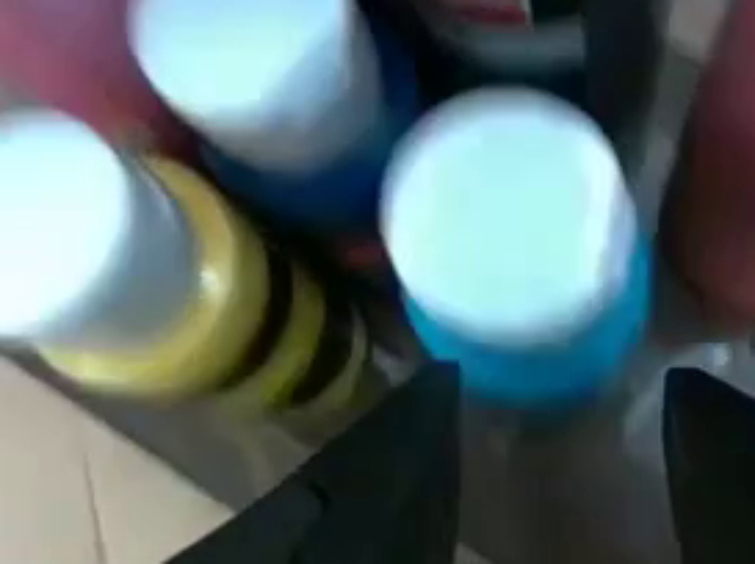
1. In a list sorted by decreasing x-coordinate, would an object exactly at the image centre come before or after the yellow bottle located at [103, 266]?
before
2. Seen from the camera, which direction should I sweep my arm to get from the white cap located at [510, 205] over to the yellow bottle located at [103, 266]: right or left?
left
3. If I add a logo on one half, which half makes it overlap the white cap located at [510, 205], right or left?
right
